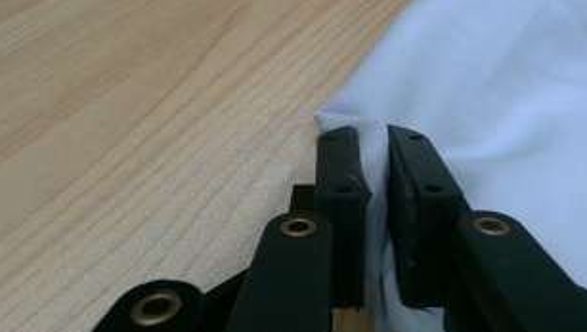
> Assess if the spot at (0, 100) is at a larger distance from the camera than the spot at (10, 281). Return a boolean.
true
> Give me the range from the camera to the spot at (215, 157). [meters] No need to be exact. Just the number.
0.12
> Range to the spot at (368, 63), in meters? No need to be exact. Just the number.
0.11
